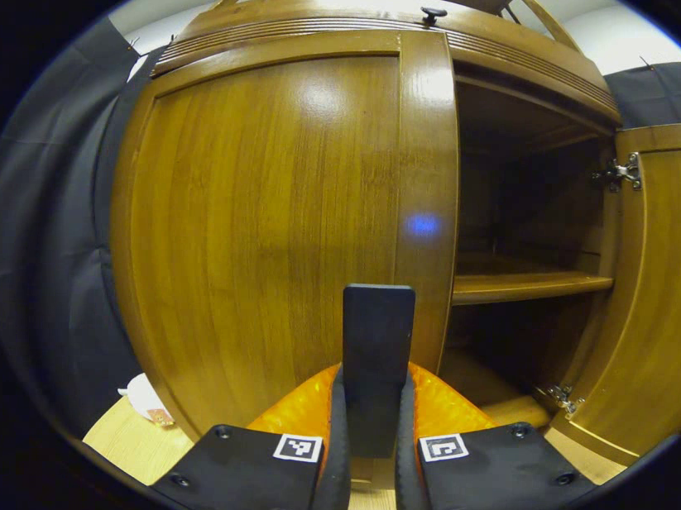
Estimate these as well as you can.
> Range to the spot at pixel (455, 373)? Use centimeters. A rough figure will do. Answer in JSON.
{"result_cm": 44}
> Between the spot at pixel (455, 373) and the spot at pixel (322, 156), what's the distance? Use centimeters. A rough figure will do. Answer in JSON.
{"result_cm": 50}
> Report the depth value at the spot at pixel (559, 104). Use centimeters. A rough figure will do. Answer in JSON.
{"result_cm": 18}
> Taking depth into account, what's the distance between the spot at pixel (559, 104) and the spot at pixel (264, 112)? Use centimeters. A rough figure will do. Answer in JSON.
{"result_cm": 32}
